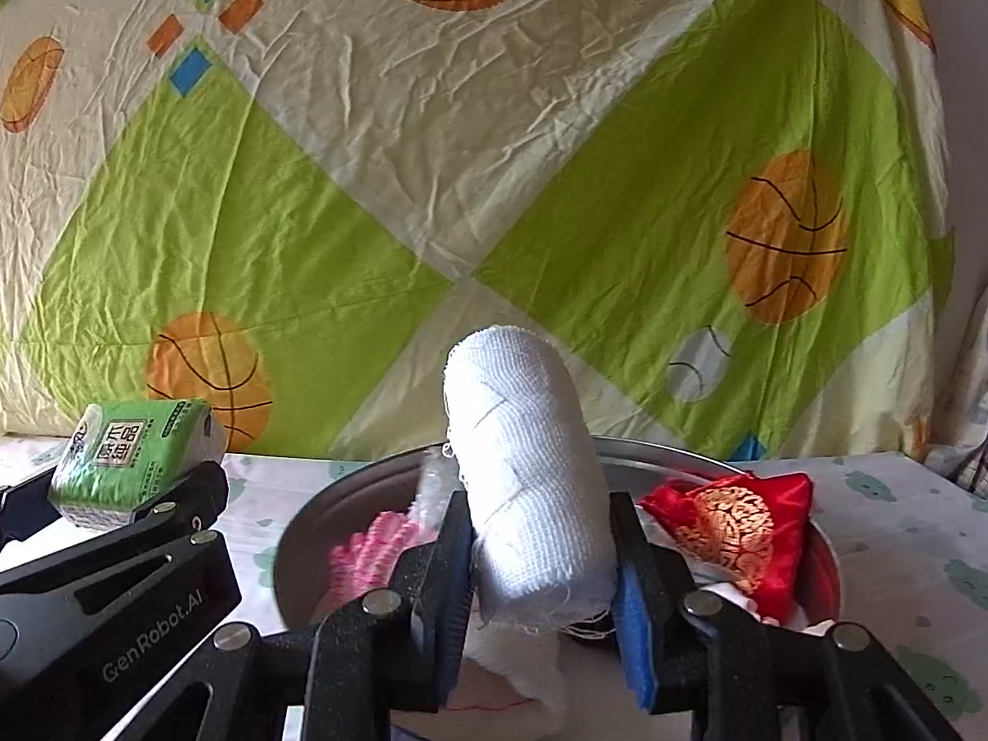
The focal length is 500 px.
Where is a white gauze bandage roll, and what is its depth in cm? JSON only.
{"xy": [520, 439], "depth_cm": 11.3}
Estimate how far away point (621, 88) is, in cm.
35.7
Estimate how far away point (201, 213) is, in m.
0.35
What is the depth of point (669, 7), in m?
0.34
